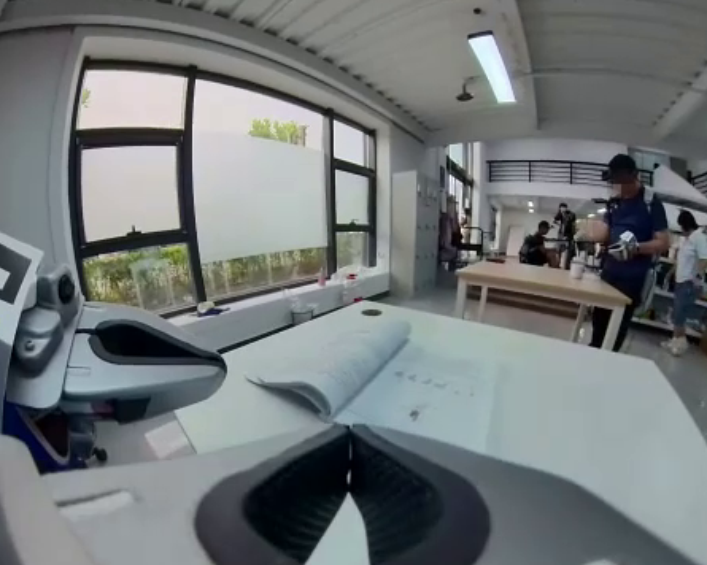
The open book located at <388, 370> is less than 20 cm from camera, true?
A: No
B: Yes
Answer: A: No
Pixel <507, 402> is less than 60 cm from camera, true?
A: No
B: Yes
Answer: B: Yes
Pixel <164, 297> is less than 390 cm from camera, true?
A: No
B: Yes
Answer: B: Yes
Pixel <310, 99> is less than 200 cm from camera, true?
A: Yes
B: No
Answer: B: No
Pixel <148, 238> is less than 90 cm from camera, true?
A: Yes
B: No
Answer: B: No
Pixel <294, 407> is less than 21 cm from camera, true?
A: No
B: Yes
Answer: A: No
hey which is further back, pixel <293, 261> or pixel <390, 165>
A: pixel <293, 261>
B: pixel <390, 165>
Answer: B: pixel <390, 165>
Any idea how far pixel <310, 99> is from the open book located at <388, 370>?
A: 445 cm
B: 224 cm
C: 316 cm
D: 159 cm
Answer: C: 316 cm
